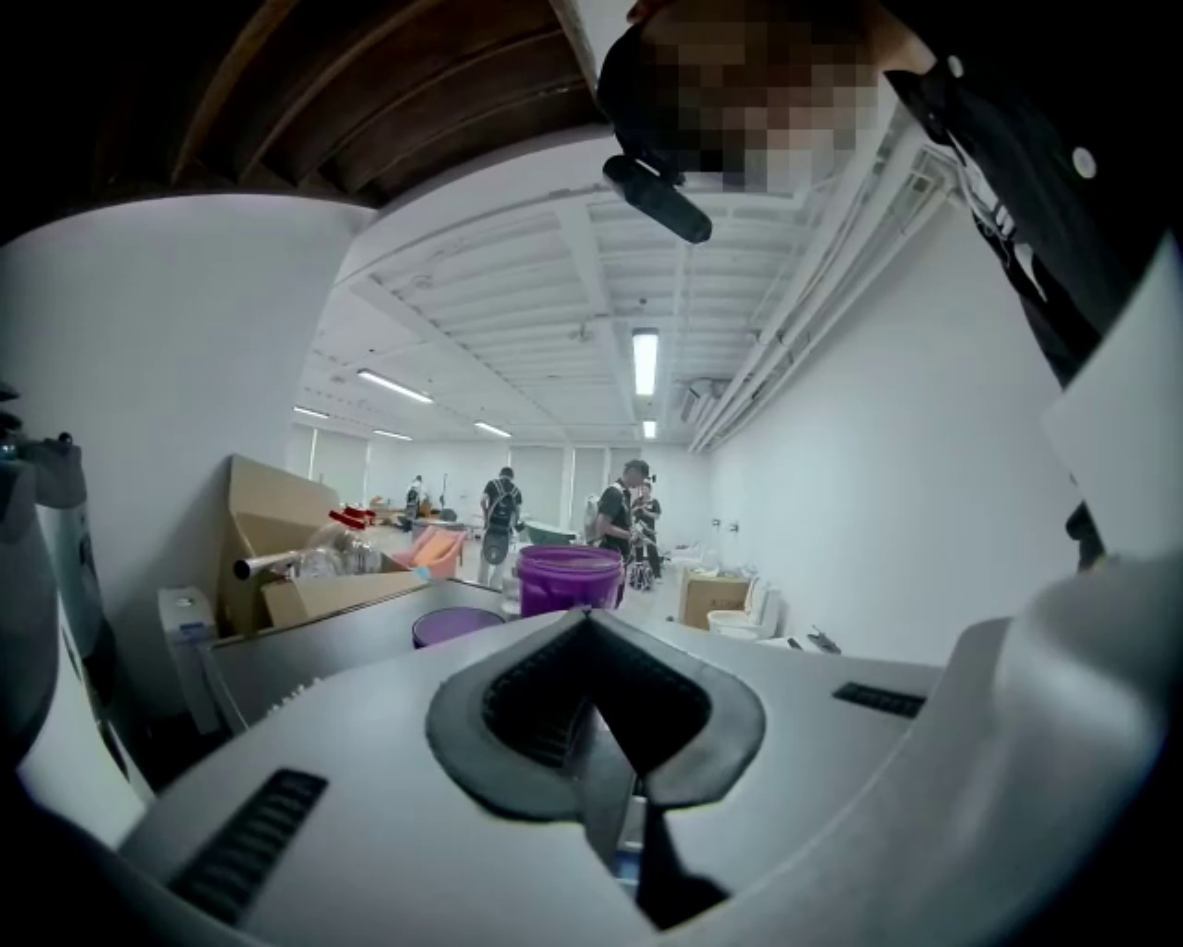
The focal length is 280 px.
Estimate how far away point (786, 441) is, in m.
2.275
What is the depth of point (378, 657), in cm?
30.2
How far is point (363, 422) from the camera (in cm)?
408.7
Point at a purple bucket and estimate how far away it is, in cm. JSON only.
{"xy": [570, 578], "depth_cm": 34.0}
